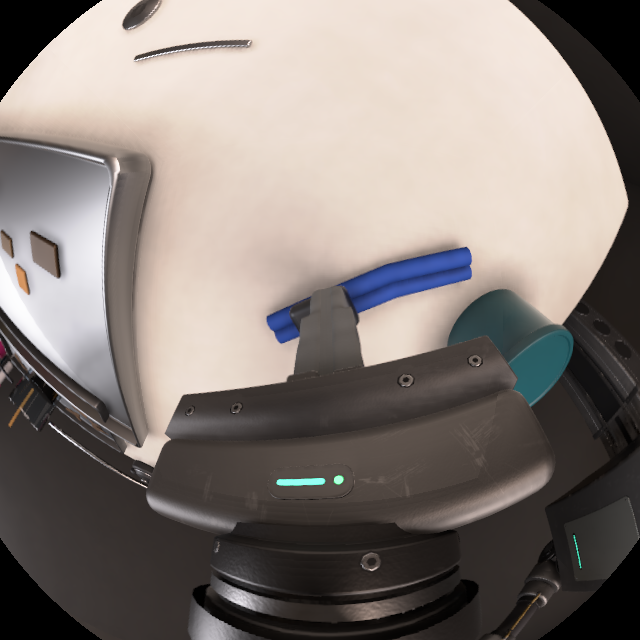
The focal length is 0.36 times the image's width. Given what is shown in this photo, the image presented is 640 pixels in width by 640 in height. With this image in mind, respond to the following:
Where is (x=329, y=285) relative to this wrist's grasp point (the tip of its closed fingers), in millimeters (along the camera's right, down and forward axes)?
(1, -17, 42)

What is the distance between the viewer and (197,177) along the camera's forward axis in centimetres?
14.0

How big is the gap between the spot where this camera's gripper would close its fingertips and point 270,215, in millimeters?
80

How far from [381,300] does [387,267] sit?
0.027 metres

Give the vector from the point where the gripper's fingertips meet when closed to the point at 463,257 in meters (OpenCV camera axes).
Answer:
(0.106, -0.037, 0.003)

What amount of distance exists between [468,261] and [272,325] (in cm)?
17.2

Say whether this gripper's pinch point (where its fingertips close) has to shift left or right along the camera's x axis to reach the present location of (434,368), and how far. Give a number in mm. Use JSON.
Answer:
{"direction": "right", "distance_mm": 24}

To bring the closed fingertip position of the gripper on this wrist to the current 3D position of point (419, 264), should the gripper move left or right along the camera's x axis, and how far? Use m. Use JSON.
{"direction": "right", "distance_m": 0.070}

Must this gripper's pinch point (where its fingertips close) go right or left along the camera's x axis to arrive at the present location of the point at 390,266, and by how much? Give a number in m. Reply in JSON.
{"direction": "right", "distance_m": 0.048}

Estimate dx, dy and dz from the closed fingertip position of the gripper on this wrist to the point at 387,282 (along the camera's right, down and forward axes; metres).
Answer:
(0.046, -0.017, 0.023)

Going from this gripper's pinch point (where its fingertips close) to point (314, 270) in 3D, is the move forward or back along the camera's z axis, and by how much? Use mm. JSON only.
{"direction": "forward", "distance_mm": 35}

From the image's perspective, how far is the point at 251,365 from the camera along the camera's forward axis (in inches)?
9.80

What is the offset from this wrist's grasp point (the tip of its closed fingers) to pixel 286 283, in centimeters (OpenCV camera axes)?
(-3.5, -1.8, 4.1)

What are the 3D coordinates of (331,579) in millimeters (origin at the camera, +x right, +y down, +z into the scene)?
(2, 38, 19)

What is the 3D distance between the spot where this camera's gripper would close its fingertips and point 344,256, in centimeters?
4.9

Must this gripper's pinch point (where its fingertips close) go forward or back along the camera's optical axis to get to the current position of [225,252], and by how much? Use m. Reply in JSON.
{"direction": "forward", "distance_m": 0.025}

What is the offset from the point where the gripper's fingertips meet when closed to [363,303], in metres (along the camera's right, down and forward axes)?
(0.028, -0.001, 0.031)

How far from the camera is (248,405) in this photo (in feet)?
0.215

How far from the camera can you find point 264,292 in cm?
19.8

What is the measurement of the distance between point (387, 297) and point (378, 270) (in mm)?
23
